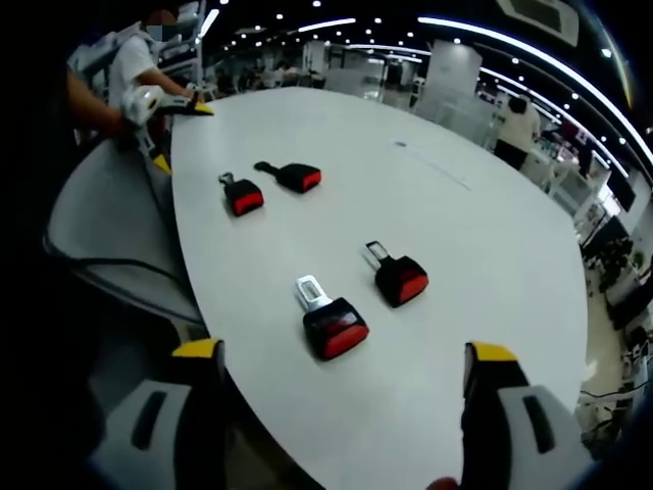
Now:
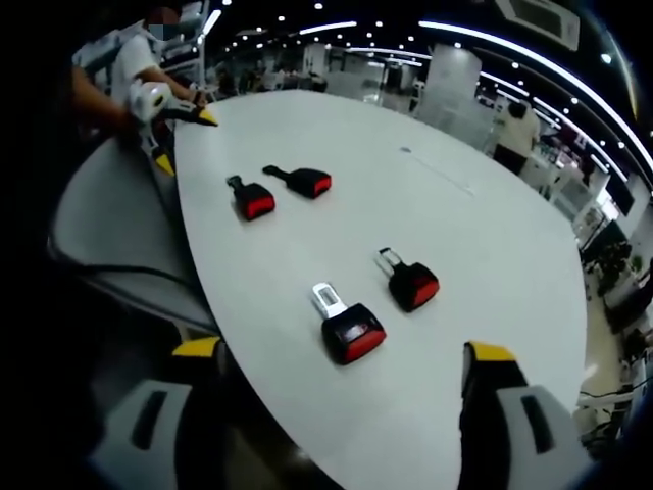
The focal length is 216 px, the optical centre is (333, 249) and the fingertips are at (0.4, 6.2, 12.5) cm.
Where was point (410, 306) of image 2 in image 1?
[397, 301]
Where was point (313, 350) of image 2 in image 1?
[295, 345]
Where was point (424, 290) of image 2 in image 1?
[412, 284]
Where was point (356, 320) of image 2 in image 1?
[338, 314]
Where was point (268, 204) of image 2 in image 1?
[257, 200]
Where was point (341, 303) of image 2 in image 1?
[324, 297]
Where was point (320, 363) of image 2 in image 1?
[302, 359]
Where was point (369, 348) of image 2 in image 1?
[352, 344]
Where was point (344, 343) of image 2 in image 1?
[325, 338]
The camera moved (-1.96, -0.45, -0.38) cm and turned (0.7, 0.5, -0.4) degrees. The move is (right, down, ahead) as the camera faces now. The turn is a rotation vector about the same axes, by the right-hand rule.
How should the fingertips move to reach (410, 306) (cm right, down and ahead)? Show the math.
Same point in image 1: (397, 301)
Lens distortion: too large to triangulate
Depth ≈ 22.4 cm
Right of the camera ≈ 8.6 cm
Down from the camera ≈ 6.4 cm
From the fingertips = (right, down, depth) - fingertips = (8.6, 6.4, 22.4) - (0.4, 6.2, 12.5) = (8.2, 0.2, 9.9) cm
Between the fingers? no
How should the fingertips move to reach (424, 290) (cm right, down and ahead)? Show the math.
Same point in image 1: (412, 284)
Lens distortion: too large to triangulate
Depth ≈ 22.2 cm
Right of the camera ≈ 10.2 cm
Down from the camera ≈ 4.5 cm
From the fingertips = (right, down, depth) - fingertips = (10.2, 4.5, 22.2) - (0.4, 6.2, 12.5) = (9.8, -1.7, 9.7) cm
Between the fingers? no
